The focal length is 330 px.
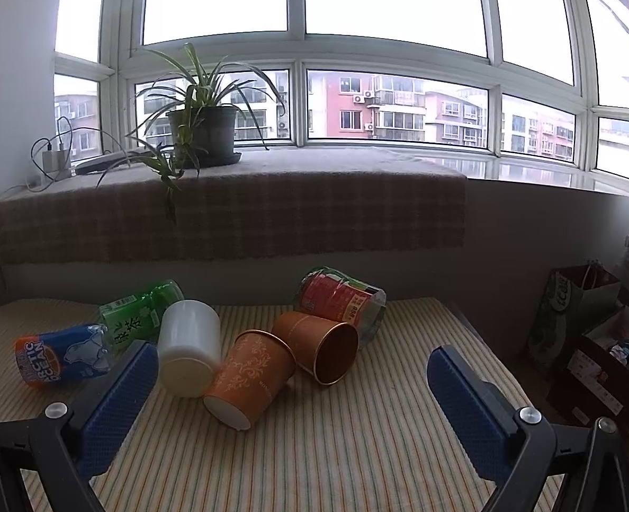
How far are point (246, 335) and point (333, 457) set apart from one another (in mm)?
149

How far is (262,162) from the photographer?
586 millimetres

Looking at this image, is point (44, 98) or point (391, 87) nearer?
point (44, 98)

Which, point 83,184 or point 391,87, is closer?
point 83,184

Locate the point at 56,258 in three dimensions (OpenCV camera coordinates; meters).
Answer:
(-0.484, 0.008, 0.476)

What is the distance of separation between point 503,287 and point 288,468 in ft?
1.899

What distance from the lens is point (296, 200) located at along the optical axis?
1.627 feet

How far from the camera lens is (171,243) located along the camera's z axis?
0.495 metres

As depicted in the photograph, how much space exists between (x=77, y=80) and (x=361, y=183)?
1.044 m

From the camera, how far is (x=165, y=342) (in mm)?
300

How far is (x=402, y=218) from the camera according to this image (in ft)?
1.726

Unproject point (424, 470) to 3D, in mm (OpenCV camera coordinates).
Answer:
(102, 191, 235)

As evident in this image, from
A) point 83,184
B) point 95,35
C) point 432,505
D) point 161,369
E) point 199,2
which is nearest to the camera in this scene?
point 432,505

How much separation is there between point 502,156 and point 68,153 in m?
1.685

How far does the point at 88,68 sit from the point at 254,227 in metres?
0.919

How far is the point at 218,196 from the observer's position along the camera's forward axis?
0.478 meters

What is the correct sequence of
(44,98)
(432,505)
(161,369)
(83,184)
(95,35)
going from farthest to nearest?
(95,35) > (44,98) > (83,184) > (161,369) > (432,505)

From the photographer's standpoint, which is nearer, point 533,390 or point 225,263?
point 225,263

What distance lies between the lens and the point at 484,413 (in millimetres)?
71

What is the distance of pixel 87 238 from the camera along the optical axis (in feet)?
1.548

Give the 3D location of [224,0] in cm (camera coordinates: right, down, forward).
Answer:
(-33.3, -99.8, 95.2)

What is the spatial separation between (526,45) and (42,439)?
1.915m

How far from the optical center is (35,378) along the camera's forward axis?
10.05 inches
